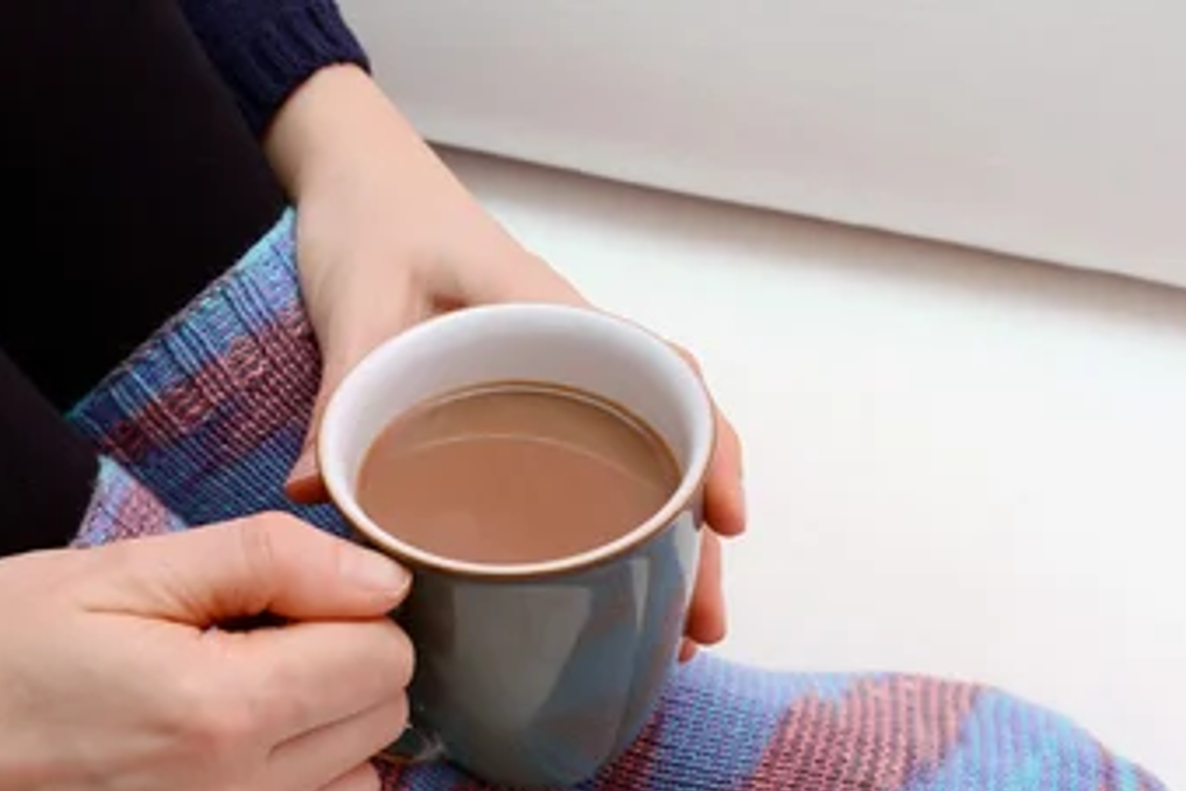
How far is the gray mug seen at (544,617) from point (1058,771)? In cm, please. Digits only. 26.8
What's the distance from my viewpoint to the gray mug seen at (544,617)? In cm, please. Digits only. 58.5
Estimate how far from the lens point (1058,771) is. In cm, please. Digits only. 79.7
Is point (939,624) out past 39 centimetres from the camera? Yes.
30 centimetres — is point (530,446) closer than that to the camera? No.
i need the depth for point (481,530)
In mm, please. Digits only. 599
